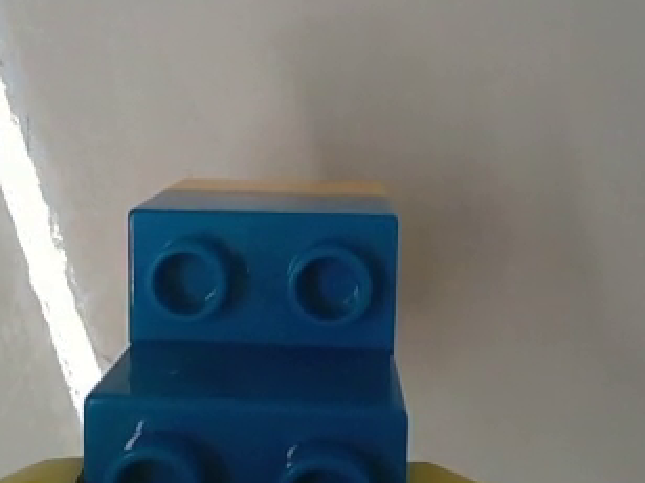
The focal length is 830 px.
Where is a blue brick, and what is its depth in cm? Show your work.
Position in the image: (231, 266)
Edges: (131, 264), (395, 273)
Apparent span = sqrt((395 - 131)**2 + (273 - 264)**2) = 264 px
Actual span ~ 2.9 cm
Distance from the camera = focal length * actual span / apparent span = 830 * 2.9 / 264 = 9.1 cm
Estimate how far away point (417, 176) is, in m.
0.177
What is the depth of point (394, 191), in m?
0.177
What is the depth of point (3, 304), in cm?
19.2
